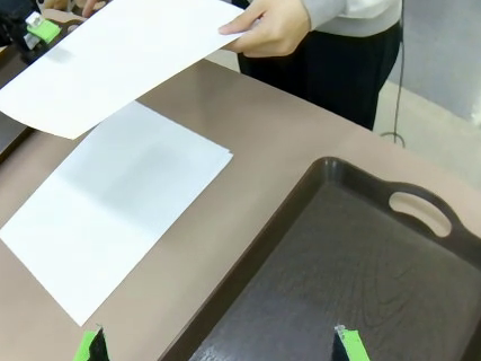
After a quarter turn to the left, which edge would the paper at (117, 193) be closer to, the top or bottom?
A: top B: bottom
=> B
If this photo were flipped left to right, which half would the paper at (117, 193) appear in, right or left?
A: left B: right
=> B
